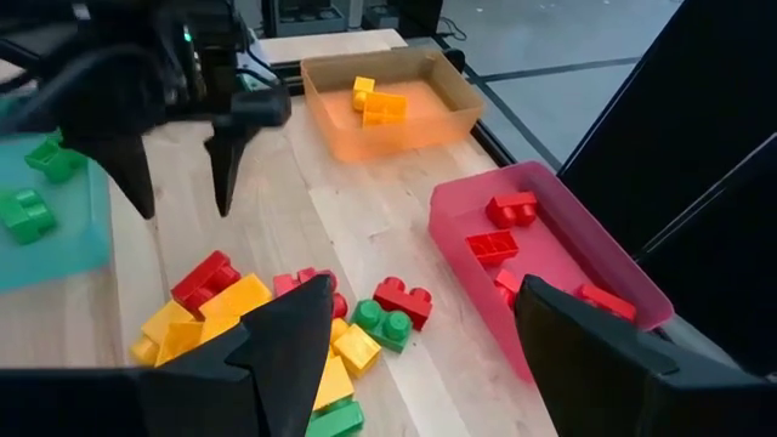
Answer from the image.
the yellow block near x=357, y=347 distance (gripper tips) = 29.9 cm
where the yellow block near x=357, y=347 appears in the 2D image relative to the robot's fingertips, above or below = below
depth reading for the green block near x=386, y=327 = 40.1 cm
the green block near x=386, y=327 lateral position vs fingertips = 1.5 cm to the left
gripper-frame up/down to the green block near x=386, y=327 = 18.6 cm down
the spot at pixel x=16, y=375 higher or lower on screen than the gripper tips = lower
